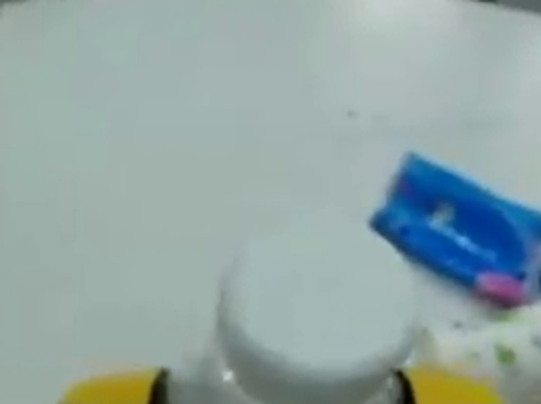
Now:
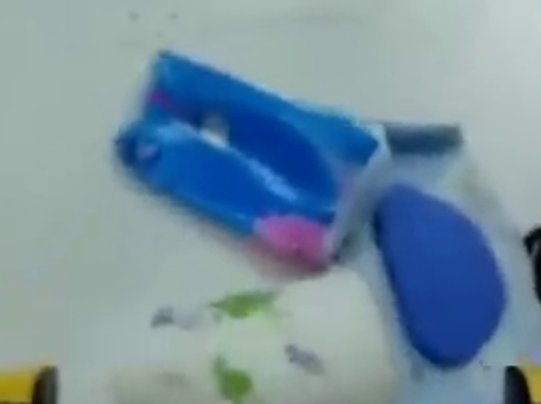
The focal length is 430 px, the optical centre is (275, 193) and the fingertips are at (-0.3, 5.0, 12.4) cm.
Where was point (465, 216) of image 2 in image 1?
out of view
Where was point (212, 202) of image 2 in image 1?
[447, 262]
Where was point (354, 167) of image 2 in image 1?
[539, 242]
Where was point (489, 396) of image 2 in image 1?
out of view
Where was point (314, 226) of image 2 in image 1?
[514, 280]
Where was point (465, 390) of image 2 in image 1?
out of view
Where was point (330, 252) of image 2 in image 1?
[522, 297]
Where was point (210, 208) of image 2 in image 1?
[446, 266]
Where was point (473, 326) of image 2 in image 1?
out of view
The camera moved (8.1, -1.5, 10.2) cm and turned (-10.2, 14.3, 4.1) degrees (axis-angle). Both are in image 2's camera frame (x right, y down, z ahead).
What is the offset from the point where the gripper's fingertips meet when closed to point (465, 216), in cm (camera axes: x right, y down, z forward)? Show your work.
In image 1: out of view, so can't triangulate
Depth ≈ 24.4 cm
Right of the camera ≈ 11.6 cm
Down from the camera ≈ 1.4 cm
Offset = (right, down, depth) − fingertips = (11.6, 1.4, 24.4) − (-0.3, 5.0, 12.4) = (11.9, -3.6, 12.0) cm
Between the fingers? no
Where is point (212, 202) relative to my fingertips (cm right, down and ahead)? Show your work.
In image 1: (447, 262)
Lens distortion: too large to triangulate
Depth ≈ 21.2 cm
Right of the camera = (x − centre x) × depth ÷ focal length = (212 − 275) × 21.2 ÷ 430 = -3.1 cm
Down from the camera = (y − centre y) × depth ÷ focal length = (202 − 193) × 21.2 ÷ 430 = 0.4 cm
Offset = (right, down, depth) − fingertips = (-3.1, 0.4, 21.2) − (-0.3, 5.0, 12.4) = (-2.8, -4.6, 8.8) cm
Between the fingers? no
